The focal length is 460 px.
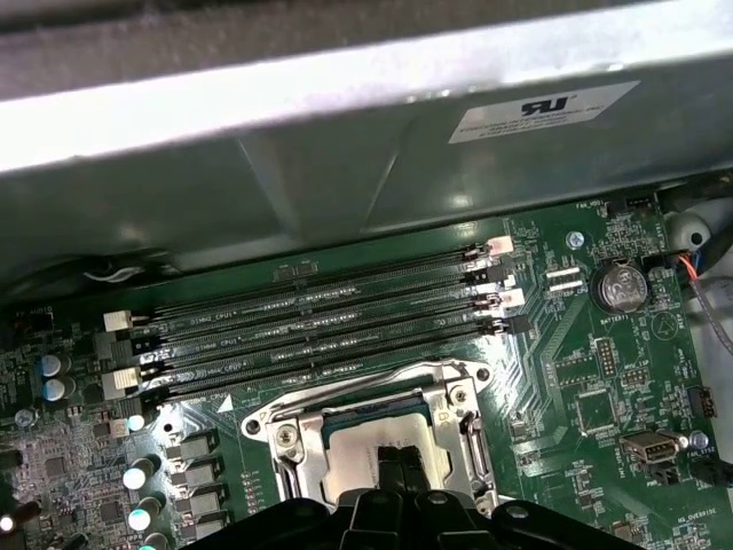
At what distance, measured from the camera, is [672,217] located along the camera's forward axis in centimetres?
21.4

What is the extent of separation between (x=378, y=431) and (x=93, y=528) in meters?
0.11

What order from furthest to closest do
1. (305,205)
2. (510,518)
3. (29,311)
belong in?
(29,311) > (305,205) > (510,518)

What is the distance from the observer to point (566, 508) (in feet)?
0.61

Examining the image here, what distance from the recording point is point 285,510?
0.343 feet

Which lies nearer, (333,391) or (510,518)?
(510,518)

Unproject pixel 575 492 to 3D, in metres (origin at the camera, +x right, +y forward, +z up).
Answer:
(0.088, 0.187, -0.088)

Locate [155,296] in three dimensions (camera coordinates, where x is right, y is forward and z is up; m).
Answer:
(-0.082, 0.177, -0.006)

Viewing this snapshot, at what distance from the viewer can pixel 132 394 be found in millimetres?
164

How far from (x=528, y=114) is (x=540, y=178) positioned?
0.07 meters

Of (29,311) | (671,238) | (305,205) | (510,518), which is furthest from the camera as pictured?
(671,238)

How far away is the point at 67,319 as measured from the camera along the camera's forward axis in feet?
0.57

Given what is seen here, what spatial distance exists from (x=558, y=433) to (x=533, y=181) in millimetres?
108

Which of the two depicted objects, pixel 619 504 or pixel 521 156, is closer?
pixel 521 156

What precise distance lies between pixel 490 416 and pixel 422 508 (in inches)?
3.34

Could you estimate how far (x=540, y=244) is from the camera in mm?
193

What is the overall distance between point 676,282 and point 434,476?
135 mm

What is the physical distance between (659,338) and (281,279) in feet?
0.54

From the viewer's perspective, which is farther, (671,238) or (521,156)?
(671,238)

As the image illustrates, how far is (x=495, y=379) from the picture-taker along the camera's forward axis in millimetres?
187

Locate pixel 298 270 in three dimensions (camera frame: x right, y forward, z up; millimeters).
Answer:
(-27, 182, 4)

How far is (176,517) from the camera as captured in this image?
172 millimetres

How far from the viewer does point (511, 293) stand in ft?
0.57
